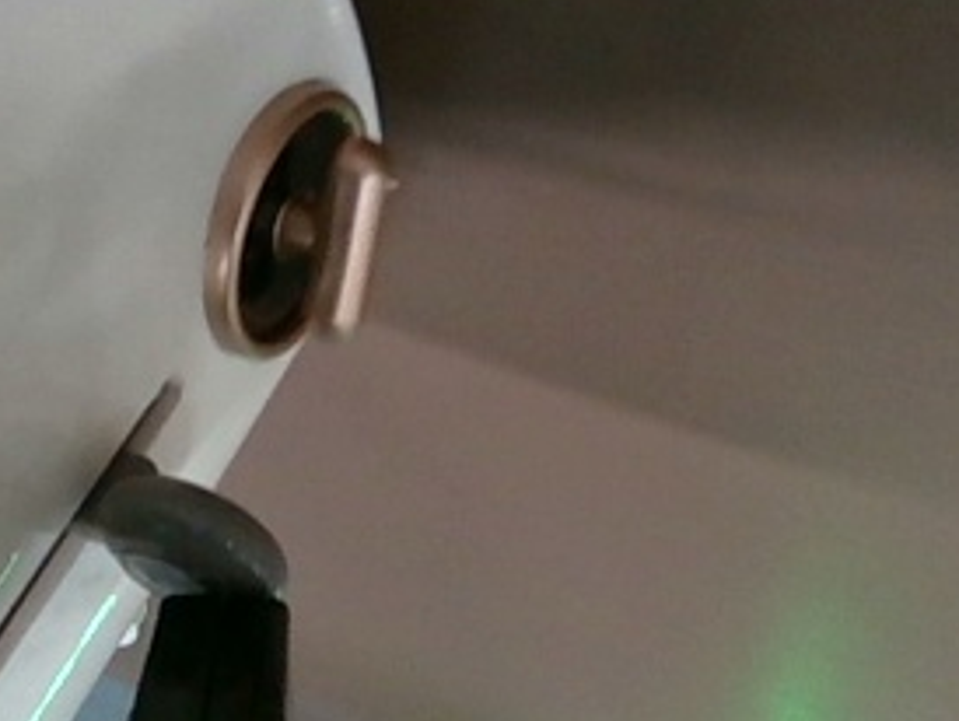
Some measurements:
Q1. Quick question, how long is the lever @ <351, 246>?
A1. 37 millimetres

